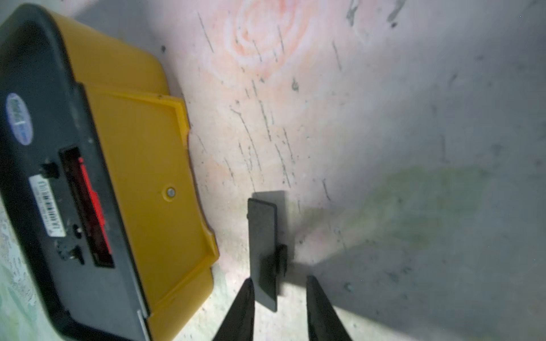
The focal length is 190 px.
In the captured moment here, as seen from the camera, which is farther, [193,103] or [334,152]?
[193,103]

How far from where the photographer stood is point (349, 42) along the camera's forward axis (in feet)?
0.236

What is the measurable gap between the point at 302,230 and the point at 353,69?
0.219 ft

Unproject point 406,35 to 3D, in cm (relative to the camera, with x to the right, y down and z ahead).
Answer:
(4.5, -4.5, 6.6)

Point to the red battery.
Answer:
(94,207)

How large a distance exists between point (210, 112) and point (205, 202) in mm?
47

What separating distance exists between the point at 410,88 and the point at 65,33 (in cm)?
11.9

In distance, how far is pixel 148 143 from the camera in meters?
0.084

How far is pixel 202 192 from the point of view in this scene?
4.33 inches

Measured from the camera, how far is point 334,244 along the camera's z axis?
88mm

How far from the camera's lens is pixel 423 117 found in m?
0.068

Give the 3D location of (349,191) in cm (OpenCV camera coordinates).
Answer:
(3.1, 0.6, 8.1)

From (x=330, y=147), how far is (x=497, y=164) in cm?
5.4

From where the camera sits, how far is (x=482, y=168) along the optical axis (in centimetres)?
6.5

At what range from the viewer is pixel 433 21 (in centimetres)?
6.3

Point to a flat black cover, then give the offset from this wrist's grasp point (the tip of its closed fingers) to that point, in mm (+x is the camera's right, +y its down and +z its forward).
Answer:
(263, 236), offset (-6, -23, 0)

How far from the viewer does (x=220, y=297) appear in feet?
0.396
